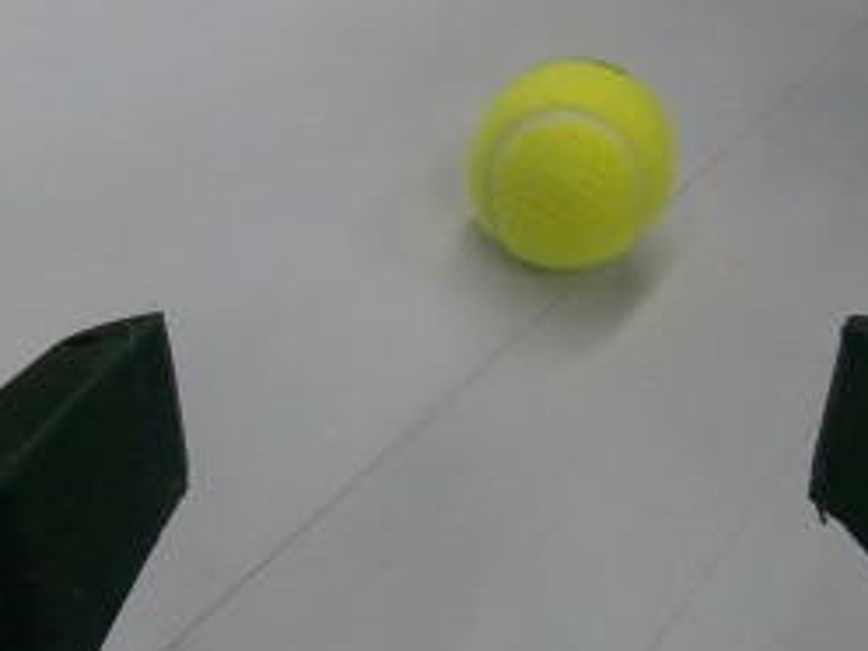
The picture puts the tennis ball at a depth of 0.222 metres.
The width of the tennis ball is 0.063 metres.
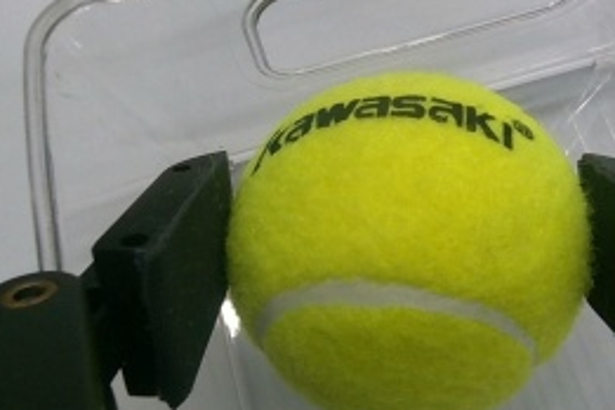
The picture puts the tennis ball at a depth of 0.079 metres.
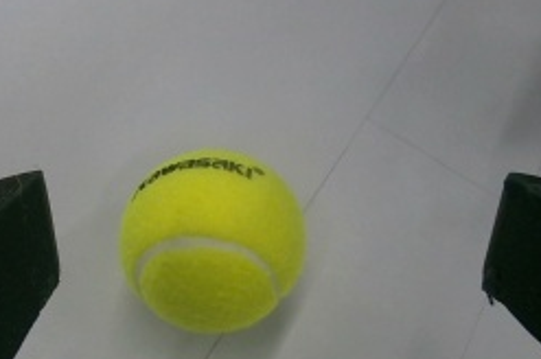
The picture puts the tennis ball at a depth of 0.144 metres.
